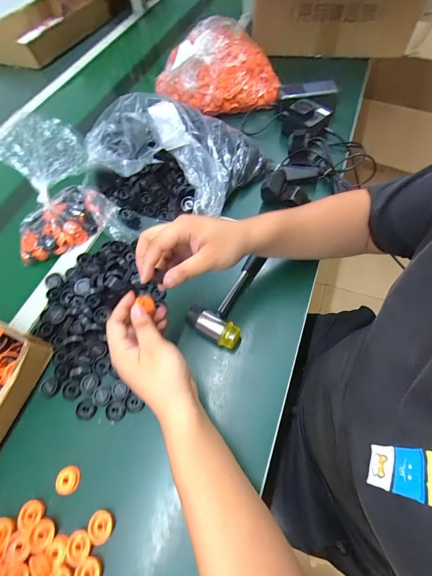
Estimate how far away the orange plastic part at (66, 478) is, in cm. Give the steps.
Opposite edges: (67, 465), (67, 496)
Actual size: about 3.6 cm
Apparent size = 496 - 465 = 31 px
Focal length: about 270 px
Distance from the camera = focal length * actual size / apparent size = 270 * 3.6 / 31 = 31.4 cm
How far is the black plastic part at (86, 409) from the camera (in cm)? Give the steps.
Opposite edges: (86, 397), (86, 420)
Actual size: about 3.1 cm
Apparent size = 420 - 397 = 23 px
Distance from the camera = focal length * actual size / apparent size = 270 * 3.1 / 23 = 36.4 cm
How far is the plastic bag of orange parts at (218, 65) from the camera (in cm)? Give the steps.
Opposite edges: (155, 82), (280, 82)
Actual size: about 30.0 cm
Apparent size = 280 - 155 = 125 px
Distance from the camera = focal length * actual size / apparent size = 270 * 30.0 / 125 = 64.8 cm
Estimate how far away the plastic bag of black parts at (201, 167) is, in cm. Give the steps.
Opposite edges: (89, 164), (270, 164)
Actual size: about 33.0 cm
Apparent size = 270 - 89 = 181 px
Distance from the camera = focal length * actual size / apparent size = 270 * 33.0 / 181 = 49.2 cm
